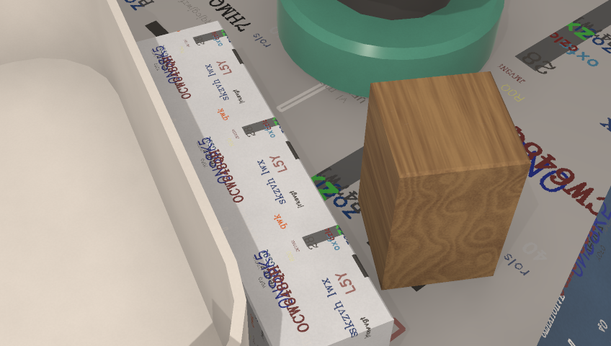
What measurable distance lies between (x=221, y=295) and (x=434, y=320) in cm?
9.9

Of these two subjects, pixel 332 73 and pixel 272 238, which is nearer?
pixel 272 238

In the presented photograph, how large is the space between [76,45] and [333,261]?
0.196 meters

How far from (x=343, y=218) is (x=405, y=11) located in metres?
0.110

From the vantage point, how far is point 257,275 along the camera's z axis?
1.034 ft

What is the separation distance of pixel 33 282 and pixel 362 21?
198mm

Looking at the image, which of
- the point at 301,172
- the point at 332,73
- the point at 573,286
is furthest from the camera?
the point at 332,73

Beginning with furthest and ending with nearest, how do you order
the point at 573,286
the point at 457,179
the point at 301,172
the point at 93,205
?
the point at 93,205 > the point at 301,172 > the point at 457,179 > the point at 573,286

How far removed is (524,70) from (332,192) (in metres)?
0.135

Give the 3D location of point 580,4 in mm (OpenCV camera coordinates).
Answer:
(159, -97, 488)

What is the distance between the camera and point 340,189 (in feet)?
1.293

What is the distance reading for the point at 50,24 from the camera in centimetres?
42.6

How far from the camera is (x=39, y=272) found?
357 mm

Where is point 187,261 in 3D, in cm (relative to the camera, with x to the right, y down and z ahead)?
(-5.0, 3.8, 36.2)

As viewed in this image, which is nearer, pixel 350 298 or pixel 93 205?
pixel 350 298

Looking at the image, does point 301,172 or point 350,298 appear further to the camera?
point 301,172

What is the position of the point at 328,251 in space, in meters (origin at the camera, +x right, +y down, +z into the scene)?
(0.009, 0.030, 0.323)

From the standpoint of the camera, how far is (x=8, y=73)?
436mm

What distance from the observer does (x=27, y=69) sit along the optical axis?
438 millimetres

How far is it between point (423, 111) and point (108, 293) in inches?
5.88

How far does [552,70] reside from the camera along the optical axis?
0.451 meters

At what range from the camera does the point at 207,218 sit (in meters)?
0.281

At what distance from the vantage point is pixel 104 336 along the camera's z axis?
1.108ft
